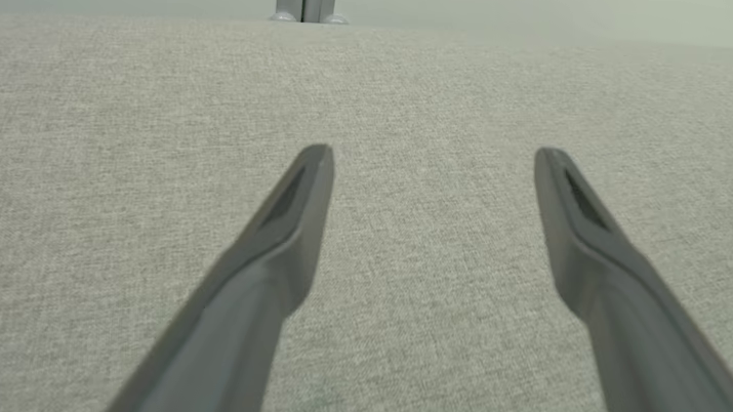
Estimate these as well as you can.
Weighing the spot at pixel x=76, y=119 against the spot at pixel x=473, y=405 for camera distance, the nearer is the spot at pixel x=473, y=405.
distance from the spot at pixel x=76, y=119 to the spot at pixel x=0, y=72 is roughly 5.8 centimetres
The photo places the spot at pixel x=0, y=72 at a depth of 24.7 centimetres.
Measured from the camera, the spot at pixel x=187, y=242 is 18.9 centimetres away.
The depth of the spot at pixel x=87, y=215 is 19.1 centimetres.
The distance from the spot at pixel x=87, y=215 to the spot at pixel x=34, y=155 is 4.3 centimetres.
